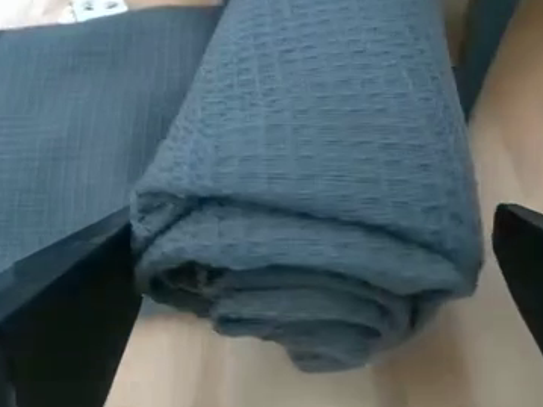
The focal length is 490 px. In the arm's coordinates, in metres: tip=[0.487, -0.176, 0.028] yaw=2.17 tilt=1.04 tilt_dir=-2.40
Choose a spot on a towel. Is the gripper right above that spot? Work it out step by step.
Towel: at (319, 132)
Where the gripper would land: (324, 236)
Offset right in the image ≈ 0.005 m
Offset up in the image ≈ 0.004 m
Image right, in the arm's axes = (cos(yaw), sin(yaw)) = (cos(2.17), sin(2.17)) = (-0.564, 0.826)
Image up, in the arm's axes = (-sin(yaw), cos(yaw)) = (-0.826, -0.564)
Move = offset right × image right + offset up × image up = 0.005 × (-0.564, 0.826) + 0.004 × (-0.826, -0.564) = (-0.006, 0.002) m
Goal = tip + move = (0.487, -0.176) + (-0.006, 0.002) = (0.481, -0.174) m
Length of the move = √((-0.006)² + 0.002²) = 0.006 m
Lined up (within 0.02 m)? 0.006 < 0.02, so yes
